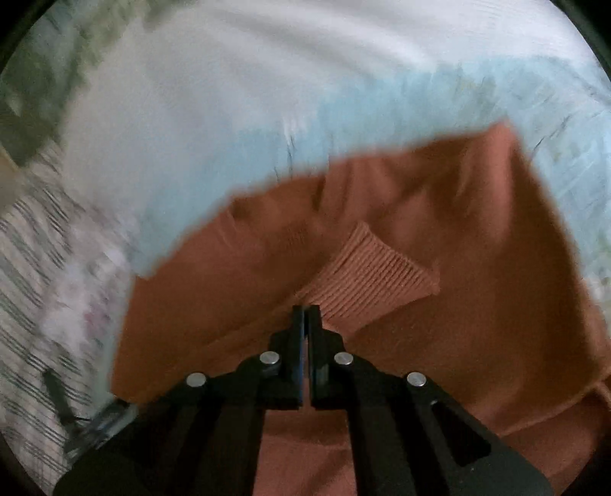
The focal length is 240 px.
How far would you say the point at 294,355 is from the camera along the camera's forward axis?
0.283 feet

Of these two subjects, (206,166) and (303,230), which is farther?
(206,166)

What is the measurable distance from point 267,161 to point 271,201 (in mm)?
100

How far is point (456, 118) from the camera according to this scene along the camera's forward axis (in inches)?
7.43

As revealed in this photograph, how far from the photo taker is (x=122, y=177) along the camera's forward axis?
41.5cm

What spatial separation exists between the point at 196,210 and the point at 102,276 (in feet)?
1.153

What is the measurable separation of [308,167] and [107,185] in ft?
1.776

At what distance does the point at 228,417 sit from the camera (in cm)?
5.2

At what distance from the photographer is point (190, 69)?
0.249m

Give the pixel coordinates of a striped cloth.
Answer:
(34, 305)

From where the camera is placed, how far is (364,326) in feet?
0.452

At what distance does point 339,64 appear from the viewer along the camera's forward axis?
0.845 ft

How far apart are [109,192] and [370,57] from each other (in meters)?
0.668

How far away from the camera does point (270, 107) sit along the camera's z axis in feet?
1.053

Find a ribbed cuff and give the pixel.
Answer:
(367, 275)

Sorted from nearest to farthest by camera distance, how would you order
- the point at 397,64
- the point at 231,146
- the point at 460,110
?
the point at 460,110 < the point at 397,64 < the point at 231,146

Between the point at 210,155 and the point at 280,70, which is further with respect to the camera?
the point at 210,155

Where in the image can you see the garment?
[477,267]

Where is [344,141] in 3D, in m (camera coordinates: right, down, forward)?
(0.050, -0.136, 0.262)

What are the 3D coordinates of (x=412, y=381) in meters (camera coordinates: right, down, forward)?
(0.037, 0.044, 0.065)
